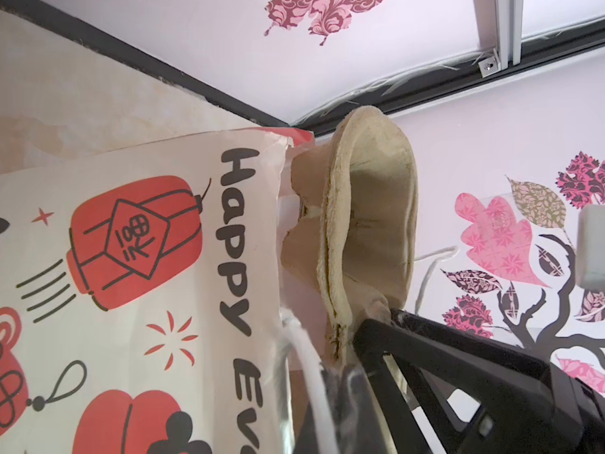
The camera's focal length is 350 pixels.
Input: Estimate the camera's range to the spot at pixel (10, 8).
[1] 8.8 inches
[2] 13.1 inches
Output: 2
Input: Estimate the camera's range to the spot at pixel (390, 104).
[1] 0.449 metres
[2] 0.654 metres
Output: 2
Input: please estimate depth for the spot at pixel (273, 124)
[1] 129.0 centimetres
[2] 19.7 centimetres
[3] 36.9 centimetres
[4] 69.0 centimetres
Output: 4
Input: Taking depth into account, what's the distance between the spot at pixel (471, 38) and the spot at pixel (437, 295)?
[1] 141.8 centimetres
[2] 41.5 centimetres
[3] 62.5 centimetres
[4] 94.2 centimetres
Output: 2
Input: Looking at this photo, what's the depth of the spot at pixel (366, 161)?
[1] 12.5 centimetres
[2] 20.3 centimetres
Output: 2
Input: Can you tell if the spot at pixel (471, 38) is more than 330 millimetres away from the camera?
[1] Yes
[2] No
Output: 1
